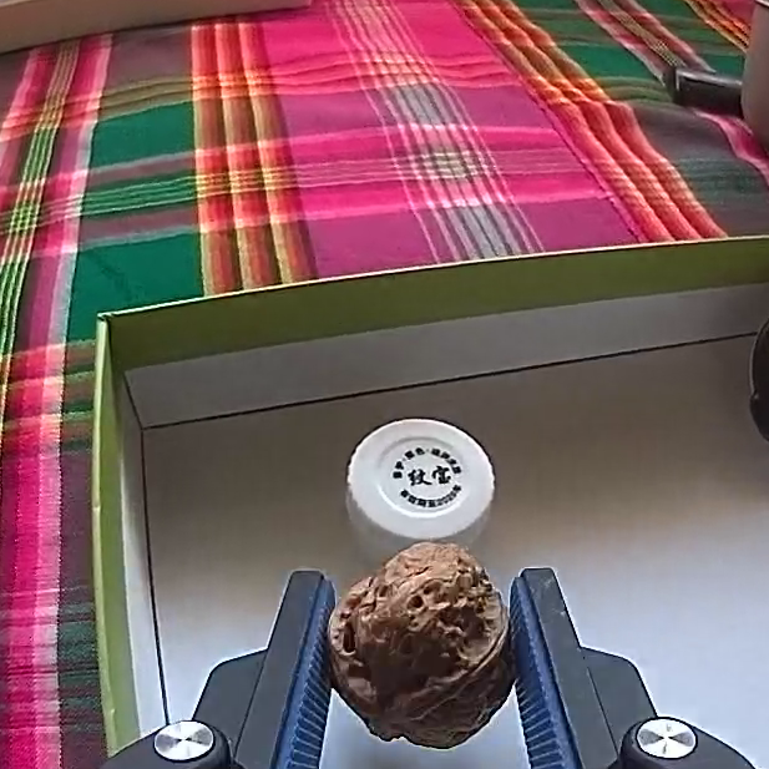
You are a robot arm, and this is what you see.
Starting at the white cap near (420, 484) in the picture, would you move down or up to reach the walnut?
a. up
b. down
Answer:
b
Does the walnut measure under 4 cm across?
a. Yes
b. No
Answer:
a
